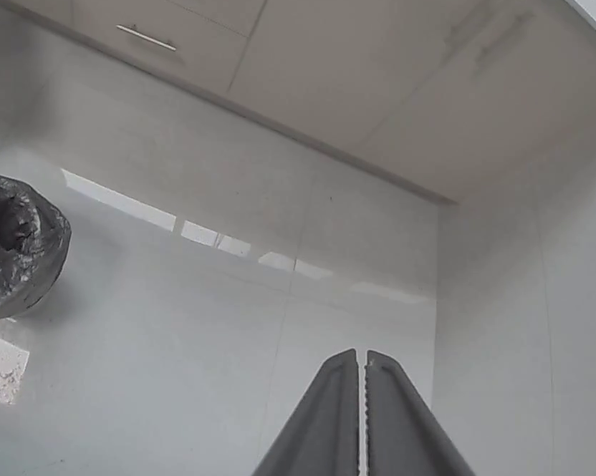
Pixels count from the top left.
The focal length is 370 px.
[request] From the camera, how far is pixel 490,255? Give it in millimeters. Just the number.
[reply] 947
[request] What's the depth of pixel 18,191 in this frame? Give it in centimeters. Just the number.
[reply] 55.3
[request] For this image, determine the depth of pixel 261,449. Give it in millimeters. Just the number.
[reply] 817
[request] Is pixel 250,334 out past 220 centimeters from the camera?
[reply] No.
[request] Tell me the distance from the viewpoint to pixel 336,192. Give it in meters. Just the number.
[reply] 1.104
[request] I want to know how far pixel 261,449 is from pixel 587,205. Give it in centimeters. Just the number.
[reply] 91.8
